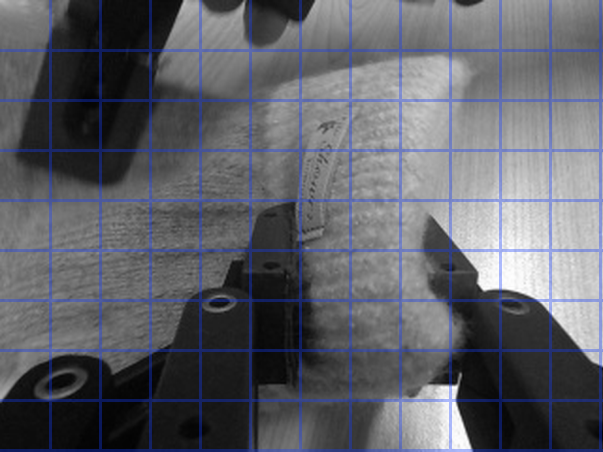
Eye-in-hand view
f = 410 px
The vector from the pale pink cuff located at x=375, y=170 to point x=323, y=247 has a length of 2.0 cm.
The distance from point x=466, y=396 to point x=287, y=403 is 4.8 cm.
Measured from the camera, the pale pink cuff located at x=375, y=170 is 8.9 cm away.
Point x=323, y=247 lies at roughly 8.9 cm from the camera.
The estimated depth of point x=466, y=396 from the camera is 7.7 cm.
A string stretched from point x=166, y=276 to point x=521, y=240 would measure 11.4 cm.
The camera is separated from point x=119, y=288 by 11.7 cm.
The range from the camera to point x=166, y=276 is 12.0 cm.
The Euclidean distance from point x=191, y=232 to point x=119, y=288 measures 2.7 cm.
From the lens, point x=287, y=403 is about 10.7 cm away.
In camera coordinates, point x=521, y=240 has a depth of 13.5 cm.
